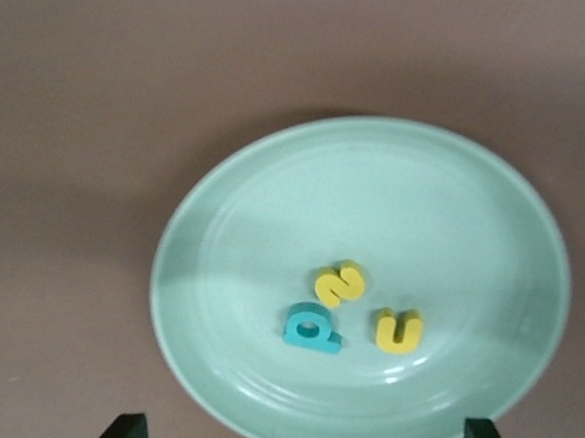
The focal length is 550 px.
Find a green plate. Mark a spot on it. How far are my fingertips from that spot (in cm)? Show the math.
Where the fingertips would meet: pixel (310, 430), depth ≈ 16.4 cm
Green plate: pixel (456, 223), depth ≈ 26.0 cm
Forward = object depth − fingertip depth = 26.0 − 16.4 = 9.6 cm
Right of the fingertips ≈ 6.3 cm
Down from the fingertips ≈ -6.4 cm
Distance = √(forward² + right² + down²) = √(9.6² + 6.3² + (-6.4)²) = 13.1 cm
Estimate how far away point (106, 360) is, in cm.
30.3
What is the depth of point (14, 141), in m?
0.243
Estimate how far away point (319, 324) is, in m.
0.281
